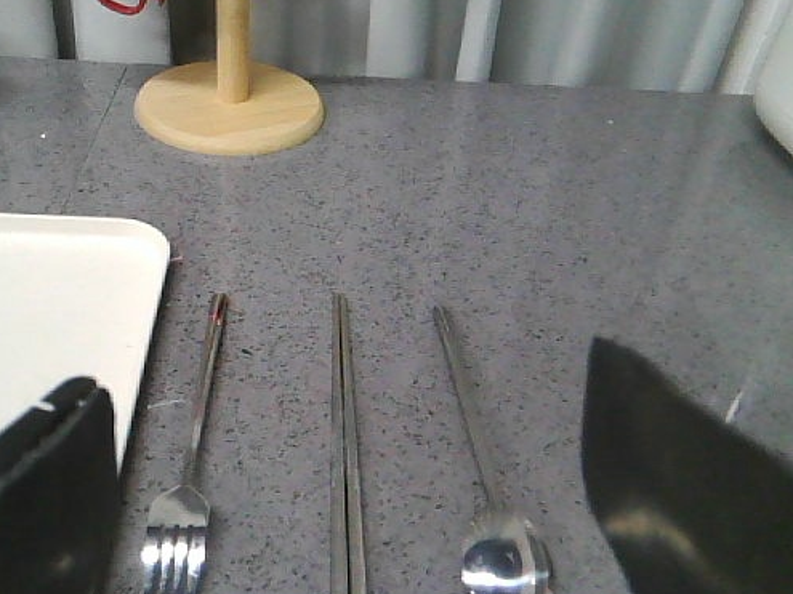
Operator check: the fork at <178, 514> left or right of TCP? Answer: left
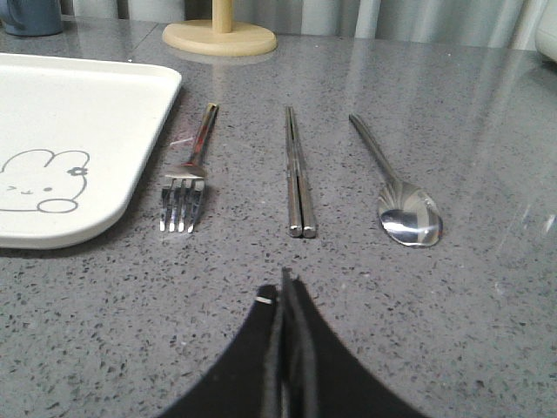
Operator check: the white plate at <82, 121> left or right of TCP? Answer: left
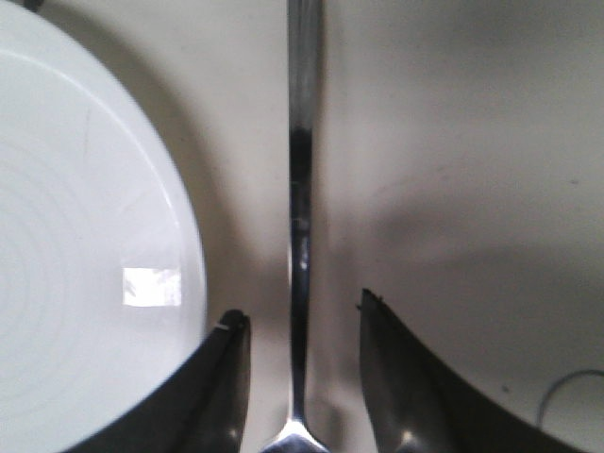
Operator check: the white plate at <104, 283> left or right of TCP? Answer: left
